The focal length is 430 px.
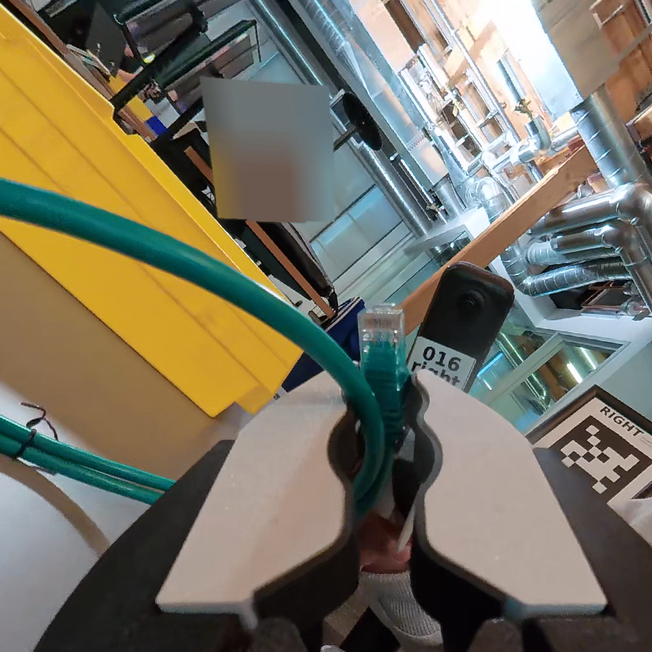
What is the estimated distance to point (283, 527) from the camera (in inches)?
2.85

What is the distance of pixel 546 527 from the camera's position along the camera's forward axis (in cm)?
6.5

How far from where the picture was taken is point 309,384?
11.5 centimetres

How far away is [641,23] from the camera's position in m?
2.758

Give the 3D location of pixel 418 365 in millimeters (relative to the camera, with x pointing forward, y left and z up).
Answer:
(269, -58, -26)

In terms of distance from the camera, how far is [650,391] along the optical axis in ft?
9.172

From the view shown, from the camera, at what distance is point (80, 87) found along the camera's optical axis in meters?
0.460

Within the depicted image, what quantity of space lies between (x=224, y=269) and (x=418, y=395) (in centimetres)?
5.7

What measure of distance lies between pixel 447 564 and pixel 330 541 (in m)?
0.020

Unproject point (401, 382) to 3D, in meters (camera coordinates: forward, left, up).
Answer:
(0.122, -0.022, -0.017)

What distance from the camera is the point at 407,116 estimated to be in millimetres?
5247

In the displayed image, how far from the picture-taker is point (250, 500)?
7.9cm

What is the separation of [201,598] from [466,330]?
221mm

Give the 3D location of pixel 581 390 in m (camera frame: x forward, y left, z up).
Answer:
(2.910, -1.858, -0.466)

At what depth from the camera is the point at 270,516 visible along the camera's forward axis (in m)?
0.075
